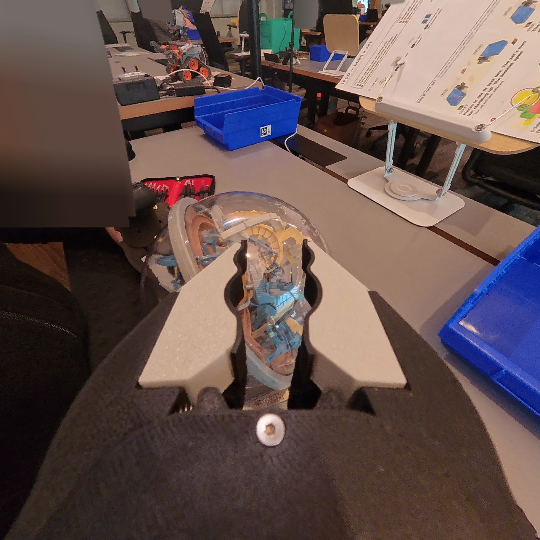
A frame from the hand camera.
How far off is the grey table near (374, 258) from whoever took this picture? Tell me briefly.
Looking through the camera, the grey table near (374, 258) is about 16.7 inches away.

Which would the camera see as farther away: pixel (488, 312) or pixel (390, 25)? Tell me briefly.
Given pixel (488, 312) and pixel (390, 25), the farther one from the lens is pixel (390, 25).

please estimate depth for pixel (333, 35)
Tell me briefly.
Along the camera's viewing axis, pixel (333, 35) is 71.2 inches out.

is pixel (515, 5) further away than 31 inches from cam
No

